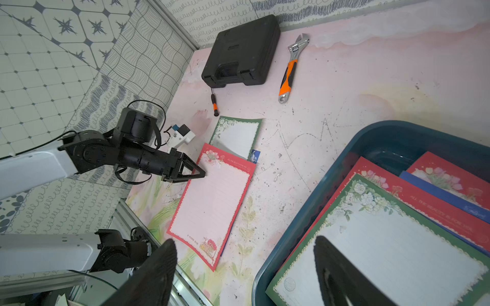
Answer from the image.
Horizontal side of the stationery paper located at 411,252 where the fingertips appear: left
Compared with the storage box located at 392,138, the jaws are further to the left in the image.
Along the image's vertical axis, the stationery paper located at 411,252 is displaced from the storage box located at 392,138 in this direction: down.
